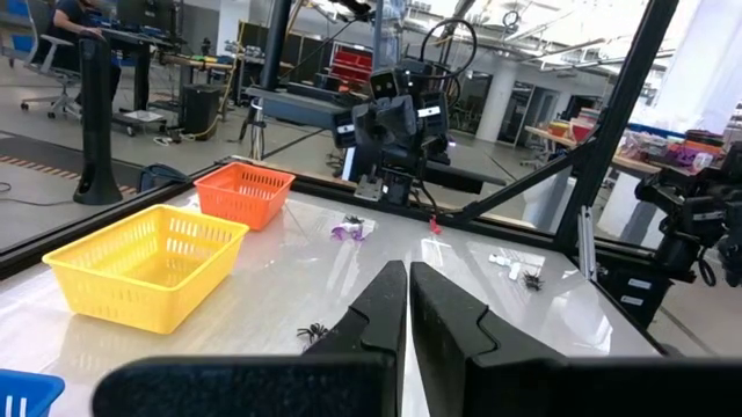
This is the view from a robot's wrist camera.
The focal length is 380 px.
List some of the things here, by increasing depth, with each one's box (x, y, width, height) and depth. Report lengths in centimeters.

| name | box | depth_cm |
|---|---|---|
| yellow plastic basket | [43, 205, 206, 129] | 40.6 |
| orange plastic basket | [195, 162, 101, 69] | 52.7 |
| black toy spider | [523, 272, 21, 20] | 58.1 |

